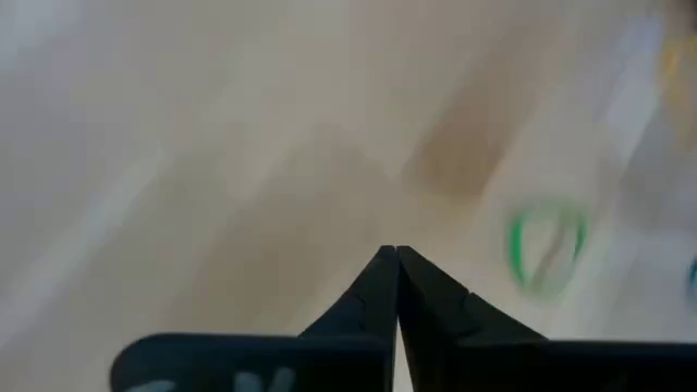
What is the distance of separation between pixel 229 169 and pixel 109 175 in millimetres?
42

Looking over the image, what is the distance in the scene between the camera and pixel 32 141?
0.118 meters

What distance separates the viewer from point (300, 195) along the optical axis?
15.4 centimetres

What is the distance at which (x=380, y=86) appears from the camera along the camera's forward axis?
0.170m

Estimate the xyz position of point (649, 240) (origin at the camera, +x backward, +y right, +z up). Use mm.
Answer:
(-255, 218, -29)

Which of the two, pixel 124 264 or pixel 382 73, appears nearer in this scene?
pixel 124 264

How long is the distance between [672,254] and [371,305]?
31.3 cm

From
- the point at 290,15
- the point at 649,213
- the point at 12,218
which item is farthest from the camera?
the point at 649,213

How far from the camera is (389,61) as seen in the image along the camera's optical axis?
0.565 feet

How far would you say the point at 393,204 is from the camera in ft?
0.564

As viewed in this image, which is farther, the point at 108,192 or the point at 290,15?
the point at 290,15

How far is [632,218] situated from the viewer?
0.811ft

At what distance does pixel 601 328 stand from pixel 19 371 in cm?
30.1

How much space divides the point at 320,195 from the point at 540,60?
0.164m

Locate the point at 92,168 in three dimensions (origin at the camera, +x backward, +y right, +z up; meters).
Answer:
(-0.124, -0.092, 0.011)

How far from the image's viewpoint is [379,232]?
169mm

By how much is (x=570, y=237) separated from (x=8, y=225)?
27.3 centimetres

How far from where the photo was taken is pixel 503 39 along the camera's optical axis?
202 mm

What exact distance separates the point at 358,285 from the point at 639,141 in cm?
27.8

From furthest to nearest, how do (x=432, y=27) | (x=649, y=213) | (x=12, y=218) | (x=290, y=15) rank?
1. (x=649, y=213)
2. (x=432, y=27)
3. (x=290, y=15)
4. (x=12, y=218)

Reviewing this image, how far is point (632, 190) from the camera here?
248 mm

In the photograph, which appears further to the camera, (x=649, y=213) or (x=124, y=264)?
(x=649, y=213)

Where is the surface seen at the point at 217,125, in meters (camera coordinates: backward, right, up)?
(-0.141, -0.054, 0.030)
